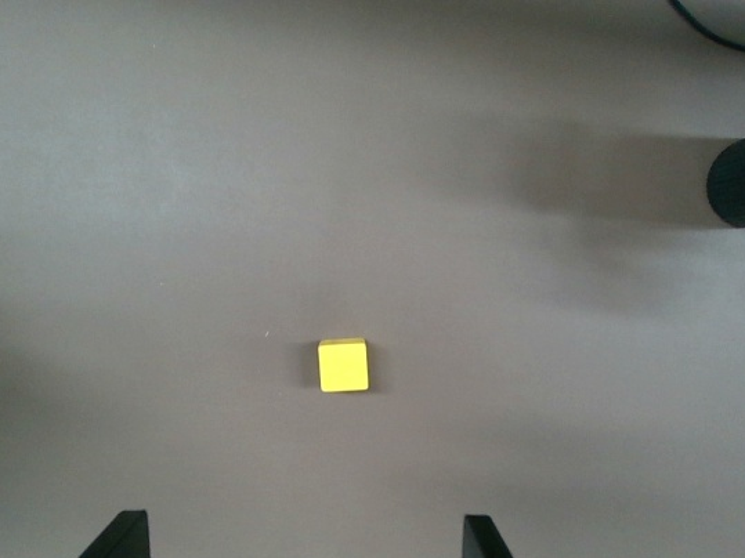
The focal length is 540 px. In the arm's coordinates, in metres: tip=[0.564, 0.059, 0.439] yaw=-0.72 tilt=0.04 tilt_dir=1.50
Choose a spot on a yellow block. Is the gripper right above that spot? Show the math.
Yellow block: pixel (343, 366)
Where the gripper would land: (341, 358)
Gap right in the picture: about 0.002 m
Gap up in the picture: about -0.009 m
Picture right, in the arm's axes = (cos(yaw), sin(yaw)) = (cos(-0.72), sin(-0.72)) = (0.752, -0.659)
Picture up, in the arm's axes = (-sin(yaw), cos(yaw)) = (0.659, 0.752)
Move = gap right * picture right + gap up * picture up = 0.002 * (0.752, -0.659) + (-0.009) * (0.659, 0.752) = (-0.004, -0.008) m
Goal = tip + move = (0.564, 0.059) + (-0.004, -0.008) = (0.560, 0.051) m
Length of the move = sqrt((-0.004)^2 + (-0.008)^2) = 0.009 m
Lined up (within 0.02 m)? 0.009 < 0.02, so yes
